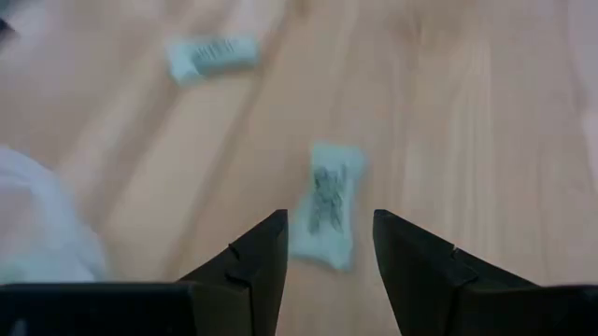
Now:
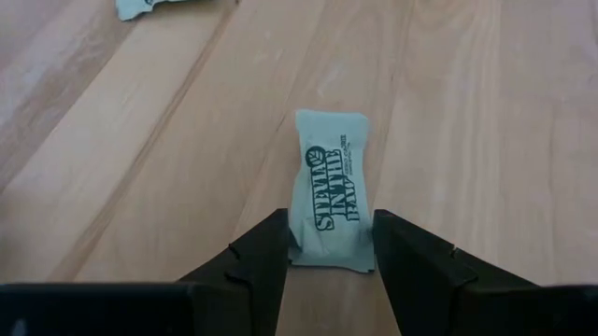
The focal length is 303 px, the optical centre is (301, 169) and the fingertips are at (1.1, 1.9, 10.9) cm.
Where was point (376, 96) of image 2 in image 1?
[390, 139]
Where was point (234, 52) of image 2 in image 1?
[271, 105]
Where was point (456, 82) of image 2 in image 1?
[457, 128]
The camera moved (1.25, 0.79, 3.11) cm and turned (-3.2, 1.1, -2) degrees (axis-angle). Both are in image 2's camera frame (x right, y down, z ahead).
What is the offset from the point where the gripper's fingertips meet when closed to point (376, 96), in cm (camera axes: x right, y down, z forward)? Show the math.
In image 1: (390, 139)
Lens distortion: small
Without the rotation = (390, 139) rotated by (3.2, -1.1, 2) degrees = (386, 125)
Shift in y = 125 - 96 = 29 px
Pixels from centre = 125 - 169 = -44 px
Depth = (focal length * move down - pixels from centre * move ahead) / shift = (303 * 0.79 - (-44) * 3.11) / 29 = (239.37 - (-136.84)) / 29 = 376.21 / 29 = 13.0 cm
Right of the camera = (x - centre x) * depth / focal length = (376 - 301) * 13.0 / 303 = 3.2 cm
Down from the camera = (y - centre y) * depth / focal length = (96 - 169) * 13.0 / 303 = -3.1 cm
From the fingertips = (right, down, depth) - fingertips = (3.2, -3.1, 13.0) - (1.1, 1.9, 10.9) = (2.1, -5.0, 2.1) cm
Between the fingers? no
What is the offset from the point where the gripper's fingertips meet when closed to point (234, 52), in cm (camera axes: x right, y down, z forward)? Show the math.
In image 1: (271, 105)
Lens distortion: small
Without the rotation = (271, 105) rotated by (3.2, -1.1, 2) degrees = (267, 86)
Shift in y = 86 - 52 = 34 px
Pixels from centre = 86 - 169 = -83 px
Depth = (focal length * move down - pixels from centre * move ahead) / shift = (303 * 0.79 - (-83) * 3.11) / 34 = (239.37 - (-258.13)) / 34 = 497.5 / 34 = 14.6 cm
Right of the camera = (x - centre x) * depth / focal length = (234 - 301) * 14.6 / 303 = -3.2 cm
Down from the camera = (y - centre y) * depth / focal length = (52 - 169) * 14.6 / 303 = -5.6 cm
From the fingertips = (right, down, depth) - fingertips = (-3.2, -5.6, 14.6) - (1.1, 1.9, 10.9) = (-4.3, -7.5, 3.7) cm
Between the fingers? no
